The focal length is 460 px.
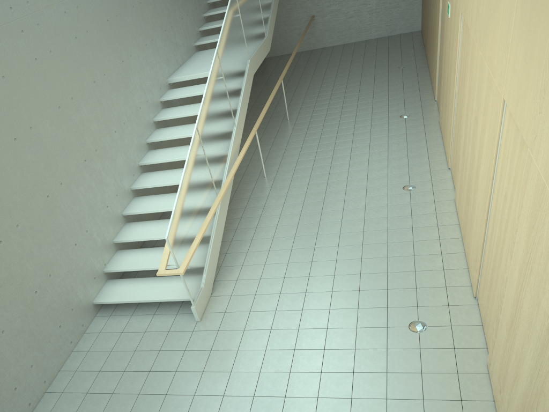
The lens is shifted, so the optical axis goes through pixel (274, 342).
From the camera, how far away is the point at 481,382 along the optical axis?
416 cm

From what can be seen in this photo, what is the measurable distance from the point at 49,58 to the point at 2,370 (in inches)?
144

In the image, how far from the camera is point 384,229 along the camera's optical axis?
622 cm

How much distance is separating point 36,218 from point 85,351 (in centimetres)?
161

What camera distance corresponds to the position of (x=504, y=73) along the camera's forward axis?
3478 mm

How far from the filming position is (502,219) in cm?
373

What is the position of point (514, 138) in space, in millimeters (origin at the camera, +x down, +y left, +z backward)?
(-1497, -1760, -3341)

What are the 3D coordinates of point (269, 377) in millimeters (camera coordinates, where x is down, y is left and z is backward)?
(360, 47, -4697)

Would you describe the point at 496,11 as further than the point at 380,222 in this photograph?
No

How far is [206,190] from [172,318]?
5.61 ft

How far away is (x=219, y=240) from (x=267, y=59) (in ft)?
35.7

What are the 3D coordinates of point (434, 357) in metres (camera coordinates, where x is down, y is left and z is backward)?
(0.14, -1.57, -4.47)

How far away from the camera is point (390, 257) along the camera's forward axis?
5.75m

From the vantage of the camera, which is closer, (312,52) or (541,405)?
(541,405)

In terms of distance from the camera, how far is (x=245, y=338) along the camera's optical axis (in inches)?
204

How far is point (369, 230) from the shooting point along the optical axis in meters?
6.28

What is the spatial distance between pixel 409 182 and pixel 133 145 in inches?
169

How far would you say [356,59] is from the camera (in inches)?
484

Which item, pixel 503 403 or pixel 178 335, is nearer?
pixel 503 403

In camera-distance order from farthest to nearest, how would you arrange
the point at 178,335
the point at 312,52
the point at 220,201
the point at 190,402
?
the point at 312,52 → the point at 220,201 → the point at 178,335 → the point at 190,402

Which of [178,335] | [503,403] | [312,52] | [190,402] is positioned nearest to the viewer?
[503,403]

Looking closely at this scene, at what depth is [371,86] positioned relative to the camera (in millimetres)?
10511

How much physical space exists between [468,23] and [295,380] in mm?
4442
